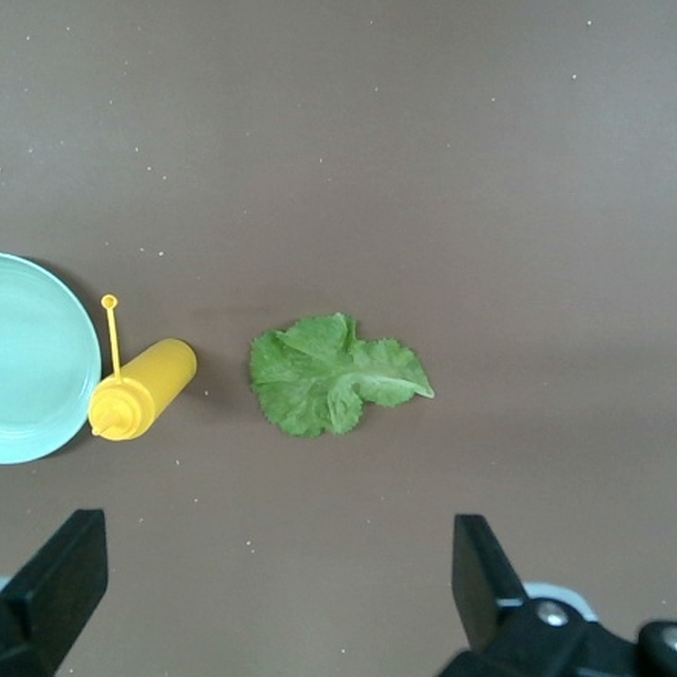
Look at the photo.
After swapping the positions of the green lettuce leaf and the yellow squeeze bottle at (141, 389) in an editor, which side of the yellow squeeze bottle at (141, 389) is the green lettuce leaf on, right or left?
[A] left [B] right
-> [A] left
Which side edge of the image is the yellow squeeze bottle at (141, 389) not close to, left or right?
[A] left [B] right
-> [B] right
